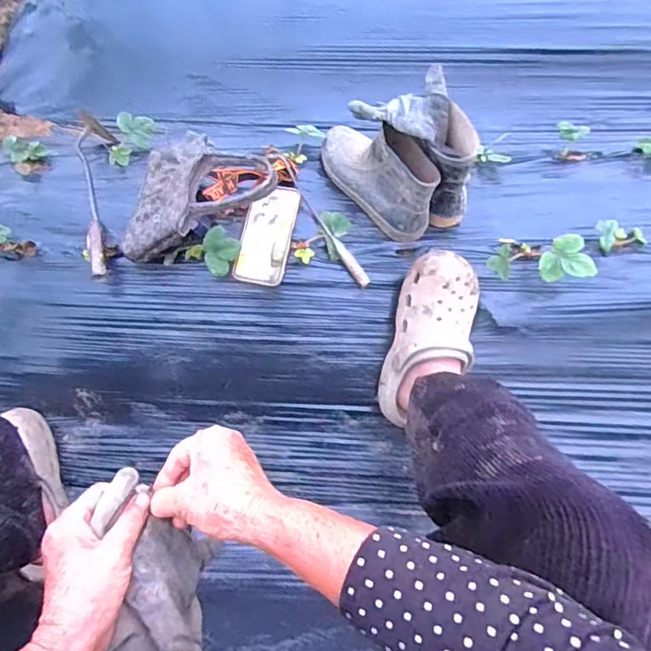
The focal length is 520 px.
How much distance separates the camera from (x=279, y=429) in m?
0.831

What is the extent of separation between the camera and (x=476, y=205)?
0.835m

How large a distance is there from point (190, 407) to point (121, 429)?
119mm

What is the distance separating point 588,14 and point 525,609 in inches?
54.63

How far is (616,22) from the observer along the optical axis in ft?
4.112

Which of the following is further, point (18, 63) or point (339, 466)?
point (18, 63)

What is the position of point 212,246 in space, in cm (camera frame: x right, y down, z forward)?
(-16.6, -11.5, 72.2)

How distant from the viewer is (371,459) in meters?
0.830

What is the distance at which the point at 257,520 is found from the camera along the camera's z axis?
0.389 metres

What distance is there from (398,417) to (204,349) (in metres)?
0.309

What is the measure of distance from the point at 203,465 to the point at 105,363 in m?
0.465

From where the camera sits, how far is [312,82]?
1266 millimetres

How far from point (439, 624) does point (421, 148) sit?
22.01 inches

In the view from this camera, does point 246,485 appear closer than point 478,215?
Yes

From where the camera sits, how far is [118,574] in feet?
1.275

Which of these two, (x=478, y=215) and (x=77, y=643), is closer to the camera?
(x=77, y=643)

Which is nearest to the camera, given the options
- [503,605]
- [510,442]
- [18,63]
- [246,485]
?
[503,605]

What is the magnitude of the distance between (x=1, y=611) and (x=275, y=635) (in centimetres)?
30.7

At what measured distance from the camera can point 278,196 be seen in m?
0.780

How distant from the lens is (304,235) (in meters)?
0.783

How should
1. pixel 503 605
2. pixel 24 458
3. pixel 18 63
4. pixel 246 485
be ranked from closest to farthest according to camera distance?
1. pixel 503 605
2. pixel 246 485
3. pixel 24 458
4. pixel 18 63

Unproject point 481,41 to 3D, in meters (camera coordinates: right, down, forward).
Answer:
(0.380, -0.705, 1.275)

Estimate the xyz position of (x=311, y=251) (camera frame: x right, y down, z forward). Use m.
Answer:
(-0.024, -0.112, 0.759)
